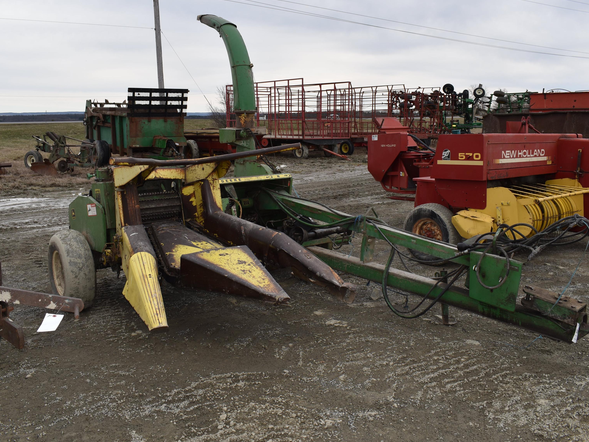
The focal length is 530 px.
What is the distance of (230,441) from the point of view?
2970 mm

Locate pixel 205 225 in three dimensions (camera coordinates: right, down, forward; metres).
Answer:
(-0.91, 0.05, 5.40)

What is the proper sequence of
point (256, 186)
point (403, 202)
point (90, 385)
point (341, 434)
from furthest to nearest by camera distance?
point (403, 202)
point (256, 186)
point (90, 385)
point (341, 434)

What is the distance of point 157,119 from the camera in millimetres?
12369

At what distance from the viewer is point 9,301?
2821 mm

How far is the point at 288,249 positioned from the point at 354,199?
7982 mm

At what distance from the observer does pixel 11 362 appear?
4010 mm

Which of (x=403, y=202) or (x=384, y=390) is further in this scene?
(x=403, y=202)

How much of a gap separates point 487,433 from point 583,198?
16.0 ft

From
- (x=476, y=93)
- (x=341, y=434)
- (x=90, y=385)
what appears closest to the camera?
(x=341, y=434)

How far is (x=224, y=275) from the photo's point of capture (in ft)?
12.0

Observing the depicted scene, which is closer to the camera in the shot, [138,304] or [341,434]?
[341,434]

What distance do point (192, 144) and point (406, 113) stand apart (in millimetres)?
10710

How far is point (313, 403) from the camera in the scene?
3341 mm

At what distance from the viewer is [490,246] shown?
3.76 meters

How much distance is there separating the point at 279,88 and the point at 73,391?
18.5 metres

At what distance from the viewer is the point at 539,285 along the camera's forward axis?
5699mm

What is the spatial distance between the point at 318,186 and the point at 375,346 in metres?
10.2

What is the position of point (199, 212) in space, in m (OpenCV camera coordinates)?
(-0.99, -0.09, 5.49)

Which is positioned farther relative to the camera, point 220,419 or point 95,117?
point 95,117

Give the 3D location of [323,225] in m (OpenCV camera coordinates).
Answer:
(0.28, 0.04, 5.12)

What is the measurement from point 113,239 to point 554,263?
5179mm

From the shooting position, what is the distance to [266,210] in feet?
21.0
